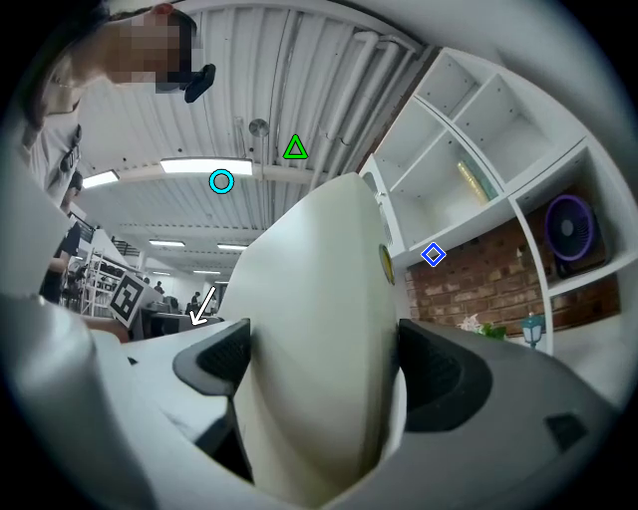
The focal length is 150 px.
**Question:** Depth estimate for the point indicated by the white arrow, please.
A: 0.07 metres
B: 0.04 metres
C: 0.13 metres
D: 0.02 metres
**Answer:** C

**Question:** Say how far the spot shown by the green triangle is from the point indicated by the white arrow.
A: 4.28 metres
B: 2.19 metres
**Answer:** B

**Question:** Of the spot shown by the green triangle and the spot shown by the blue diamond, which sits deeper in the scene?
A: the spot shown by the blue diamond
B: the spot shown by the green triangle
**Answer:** B

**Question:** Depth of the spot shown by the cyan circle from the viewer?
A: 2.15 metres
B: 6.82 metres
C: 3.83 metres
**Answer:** A

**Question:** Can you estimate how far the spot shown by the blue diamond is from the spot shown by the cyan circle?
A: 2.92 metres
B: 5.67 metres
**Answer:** A

